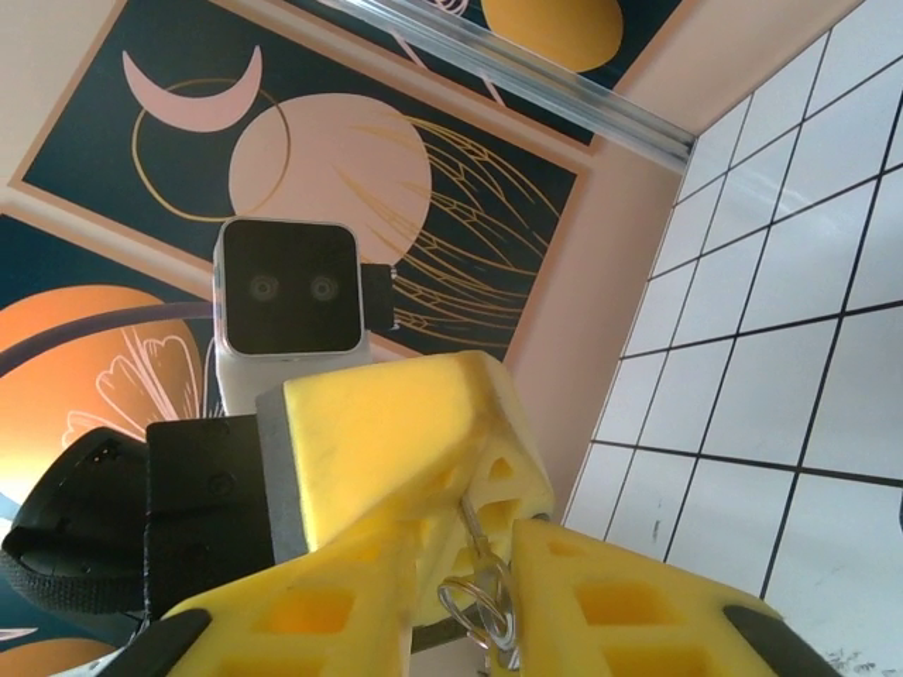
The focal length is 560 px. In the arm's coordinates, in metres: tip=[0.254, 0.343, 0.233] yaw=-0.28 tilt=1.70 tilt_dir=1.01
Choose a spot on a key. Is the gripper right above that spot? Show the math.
Key: pixel (476, 526)
Where the gripper would land: (463, 549)
Error right in the image ~ 0.004 m
Error up in the image ~ 0.002 m
Image right, in the arm's axes = (cos(yaw), sin(yaw)) = (cos(-0.28), sin(-0.28)) = (0.961, -0.276)
Image up, in the arm's axes = (-sin(yaw), cos(yaw)) = (0.276, 0.961)
Move = error right * image right + error up * image up = 0.004 * (0.961, -0.276) + 0.002 * (0.276, 0.961) = (0.004, 0.001) m
New position = tip + move = (0.254, 0.343) + (0.004, 0.001) = (0.258, 0.344) m
Length of the move = sqrt(0.004**2 + 0.001**2) = 0.004 m
Lined up (within 0.02 m)? 0.004 < 0.02, so yes
